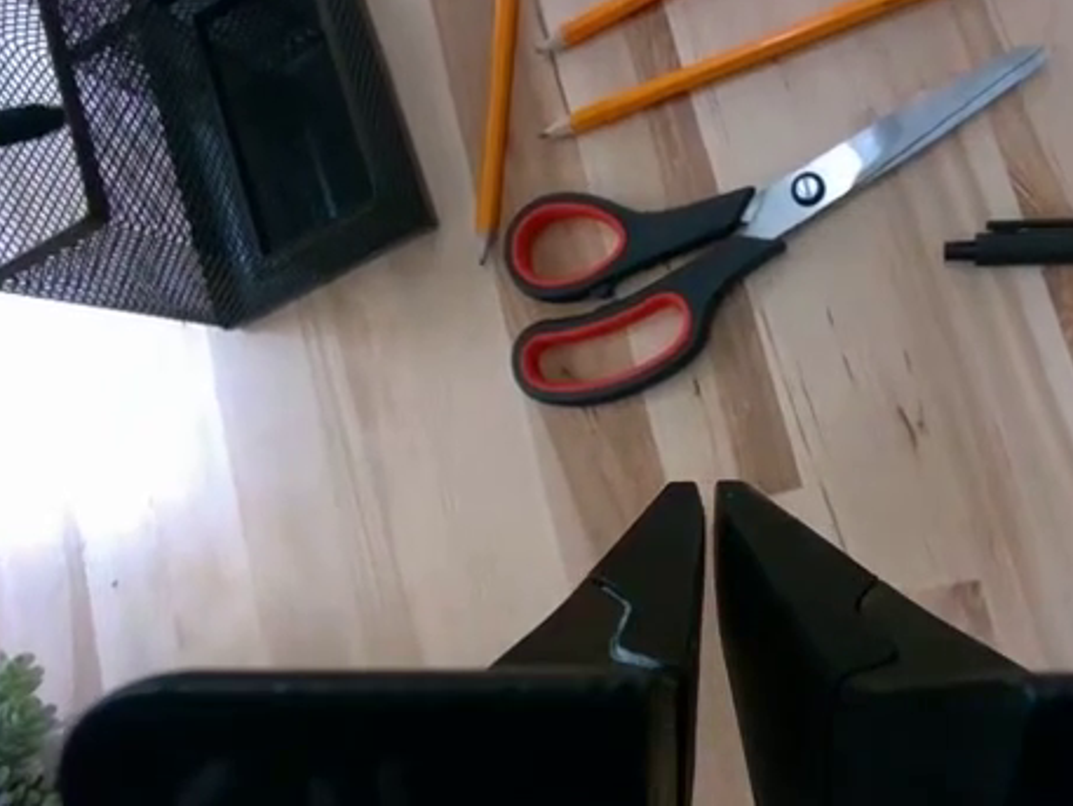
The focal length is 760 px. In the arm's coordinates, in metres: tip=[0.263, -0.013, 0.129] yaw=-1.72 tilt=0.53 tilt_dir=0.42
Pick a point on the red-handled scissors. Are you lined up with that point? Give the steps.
Red-handled scissors: pixel (717, 273)
Where the gripper would land: (815, 488)
Gap right in the picture ≈ -0.030 m
Gap up in the picture ≈ 0.069 m
Picture right, in the arm's axes = (cos(yaw), sin(yaw)) = (cos(-1.72), sin(-1.72)) = (-0.149, -0.989)
Picture up, in the arm's axes = (-sin(yaw), cos(yaw)) = (0.989, -0.149)
Move = gap right × picture right + gap up × picture up = -0.030 × (-0.149, -0.989) + 0.069 × (0.989, -0.149) = (0.073, 0.019) m
Target = tip + move = (0.263, -0.013) + (0.073, 0.019) = (0.336, 0.006) m
Distance to move = √(0.073² + 0.019²) = 0.075 m
Lined up (within 0.02 m)? 0.075 ≥ 0.02, so no
